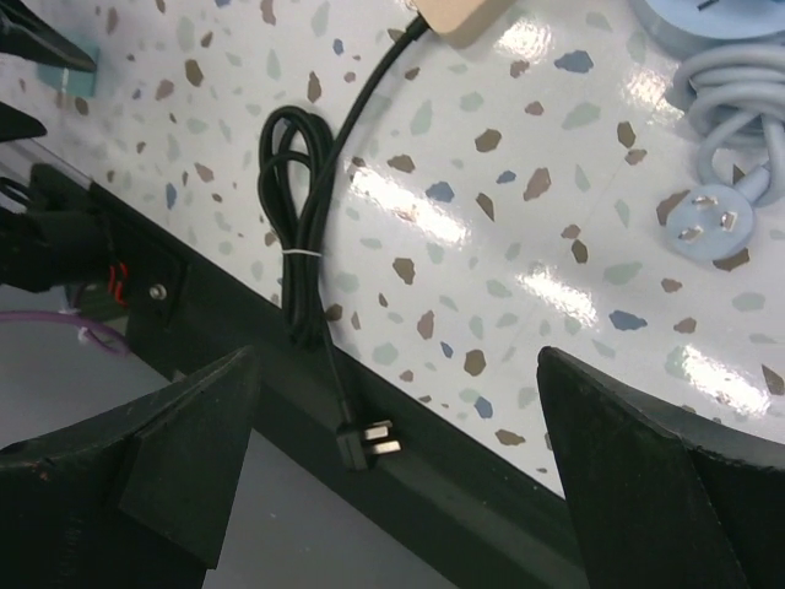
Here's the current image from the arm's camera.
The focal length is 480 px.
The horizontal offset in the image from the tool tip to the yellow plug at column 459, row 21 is 31 mm right.
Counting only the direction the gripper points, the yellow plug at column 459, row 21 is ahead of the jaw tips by 191 mm.
